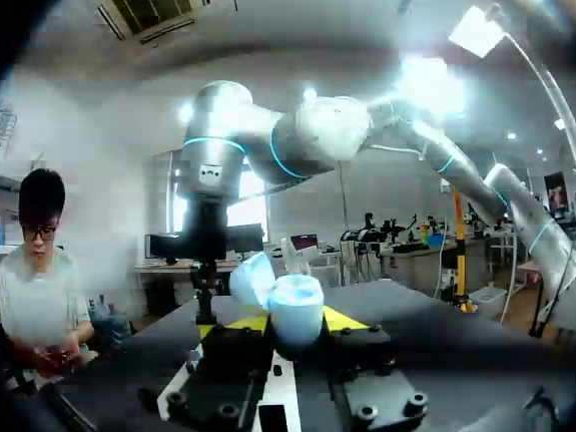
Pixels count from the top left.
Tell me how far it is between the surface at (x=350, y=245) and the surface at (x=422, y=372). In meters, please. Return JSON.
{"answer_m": 2.492}
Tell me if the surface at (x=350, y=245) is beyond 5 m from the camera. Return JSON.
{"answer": false}
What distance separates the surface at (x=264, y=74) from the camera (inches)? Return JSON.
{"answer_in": 67.9}
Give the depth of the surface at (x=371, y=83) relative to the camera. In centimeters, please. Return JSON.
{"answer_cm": 185.5}
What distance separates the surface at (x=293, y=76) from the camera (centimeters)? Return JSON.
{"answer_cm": 178.7}
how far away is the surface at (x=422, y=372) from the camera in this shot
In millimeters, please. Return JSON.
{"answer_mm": 156}
